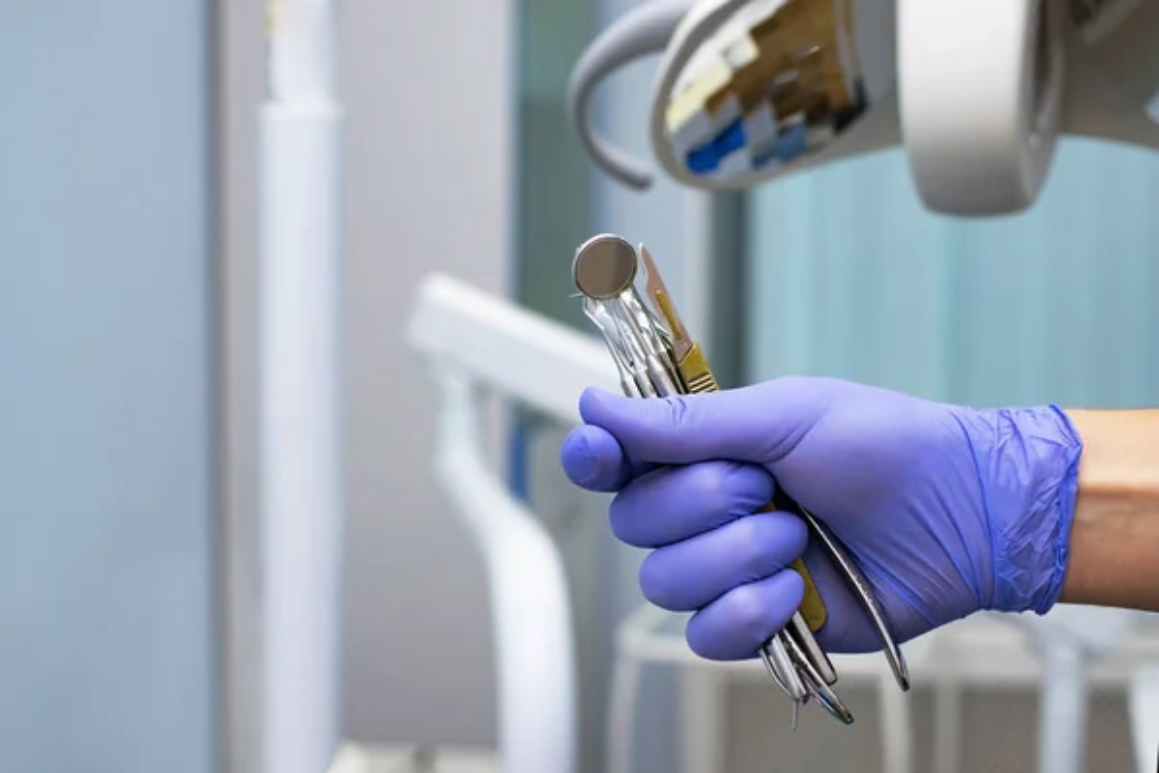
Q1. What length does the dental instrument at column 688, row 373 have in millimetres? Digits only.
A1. 169

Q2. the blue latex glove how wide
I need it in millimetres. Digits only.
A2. 90

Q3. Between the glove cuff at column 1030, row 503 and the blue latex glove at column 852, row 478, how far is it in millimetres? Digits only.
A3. 71

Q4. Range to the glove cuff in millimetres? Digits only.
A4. 777

